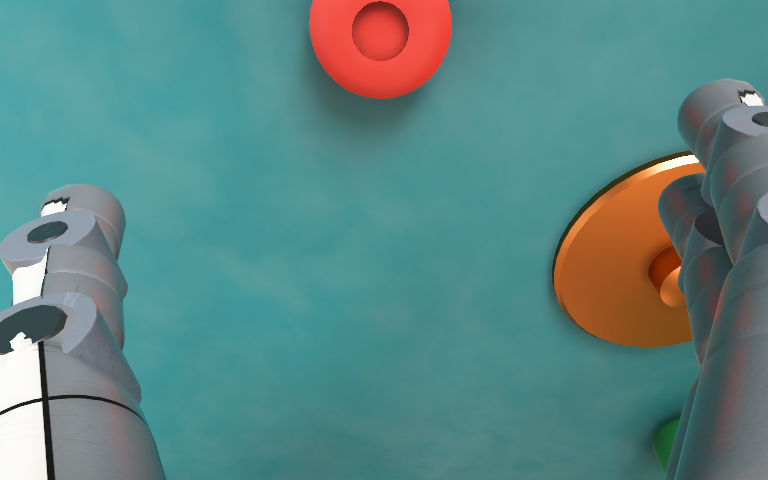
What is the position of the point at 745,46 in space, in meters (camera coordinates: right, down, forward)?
(0.169, -0.090, 0.244)

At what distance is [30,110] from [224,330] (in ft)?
0.562

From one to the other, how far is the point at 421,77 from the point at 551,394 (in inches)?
10.60

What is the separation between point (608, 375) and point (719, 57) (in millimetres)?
226

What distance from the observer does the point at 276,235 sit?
0.309 metres

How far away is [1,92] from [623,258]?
0.345 meters

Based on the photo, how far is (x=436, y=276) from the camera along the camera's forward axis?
326 millimetres

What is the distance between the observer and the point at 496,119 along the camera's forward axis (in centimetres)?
26.6

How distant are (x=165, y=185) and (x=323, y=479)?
0.303 metres

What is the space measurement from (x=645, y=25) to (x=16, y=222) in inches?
13.89

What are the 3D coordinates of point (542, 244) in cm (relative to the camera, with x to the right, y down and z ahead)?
(9.4, 0.3, 31.1)

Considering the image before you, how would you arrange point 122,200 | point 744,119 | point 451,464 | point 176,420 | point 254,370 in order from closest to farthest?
point 744,119
point 122,200
point 254,370
point 176,420
point 451,464

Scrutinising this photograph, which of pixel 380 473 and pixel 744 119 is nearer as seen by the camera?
pixel 744 119

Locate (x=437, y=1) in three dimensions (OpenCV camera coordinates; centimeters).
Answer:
(2.2, -9.7, 21.2)

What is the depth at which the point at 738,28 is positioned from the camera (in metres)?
0.240

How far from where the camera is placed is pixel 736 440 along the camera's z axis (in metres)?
0.045

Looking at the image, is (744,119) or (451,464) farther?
(451,464)

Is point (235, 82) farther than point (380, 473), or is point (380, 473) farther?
point (380, 473)

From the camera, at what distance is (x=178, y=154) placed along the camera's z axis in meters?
0.280

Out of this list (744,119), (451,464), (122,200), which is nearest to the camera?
(744,119)

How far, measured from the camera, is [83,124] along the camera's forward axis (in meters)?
0.270

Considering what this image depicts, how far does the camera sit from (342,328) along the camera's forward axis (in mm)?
353

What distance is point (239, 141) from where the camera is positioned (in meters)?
0.275
